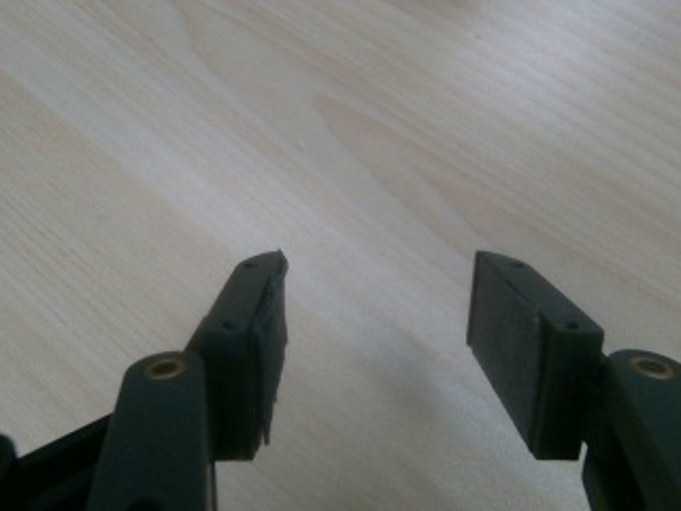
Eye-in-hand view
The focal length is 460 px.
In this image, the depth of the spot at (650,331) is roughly 14 cm.
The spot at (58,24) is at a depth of 18 cm.
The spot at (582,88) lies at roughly 18 cm from the camera.
